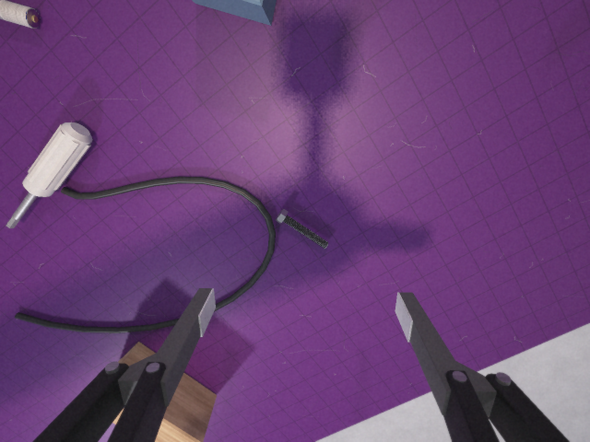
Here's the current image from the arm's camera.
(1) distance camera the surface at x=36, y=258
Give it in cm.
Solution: about 24.9cm
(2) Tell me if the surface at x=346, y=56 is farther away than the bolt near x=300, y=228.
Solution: no
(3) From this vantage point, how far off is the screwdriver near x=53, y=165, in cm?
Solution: about 20.3cm
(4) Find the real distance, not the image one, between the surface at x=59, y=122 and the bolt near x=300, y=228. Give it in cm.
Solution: about 17.6cm
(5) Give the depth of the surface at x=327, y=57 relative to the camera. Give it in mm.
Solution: about 192mm
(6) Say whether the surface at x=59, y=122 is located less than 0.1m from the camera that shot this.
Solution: no
